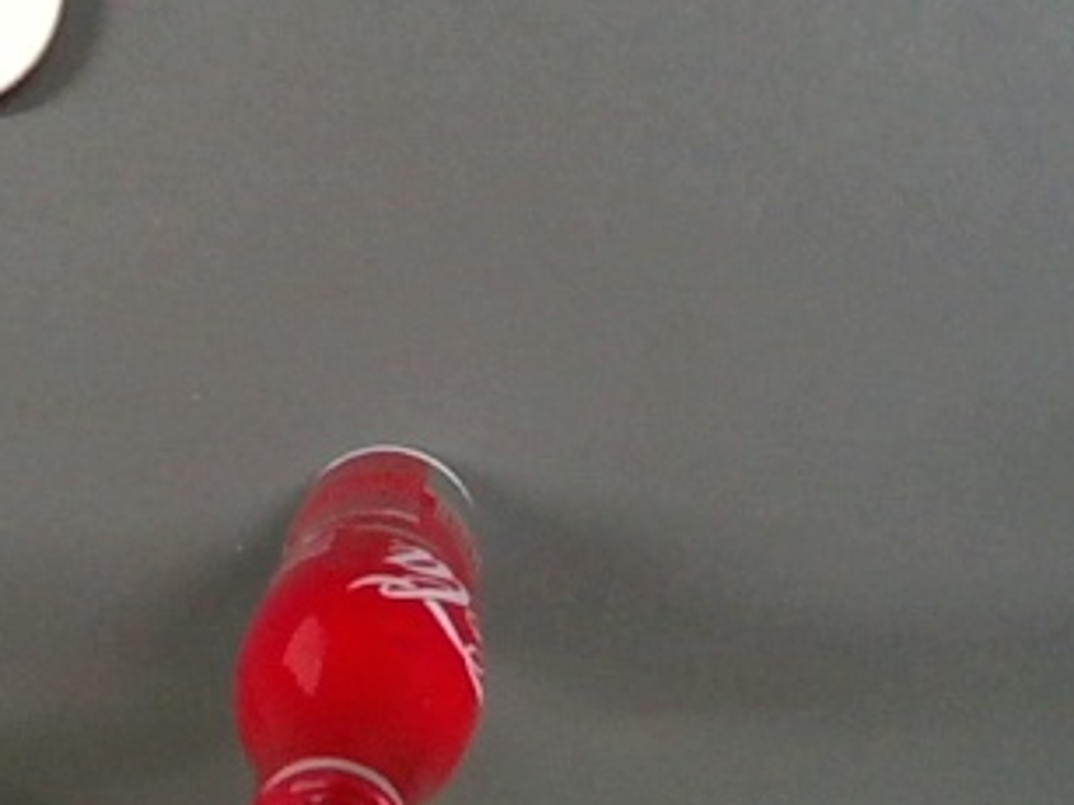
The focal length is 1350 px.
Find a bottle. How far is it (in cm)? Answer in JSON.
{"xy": [358, 663], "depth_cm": 26.3}
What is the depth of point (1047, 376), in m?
0.371
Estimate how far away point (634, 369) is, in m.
0.373
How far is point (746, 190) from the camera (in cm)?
36.3
